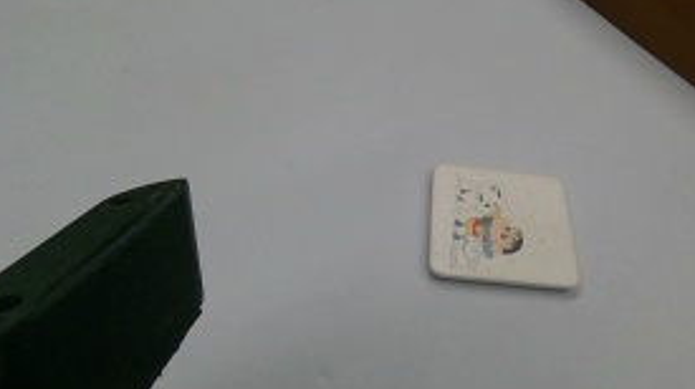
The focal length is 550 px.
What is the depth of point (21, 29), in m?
0.27
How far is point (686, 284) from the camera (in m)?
0.22
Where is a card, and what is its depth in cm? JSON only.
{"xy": [501, 241], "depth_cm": 21.5}
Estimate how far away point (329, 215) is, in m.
0.21
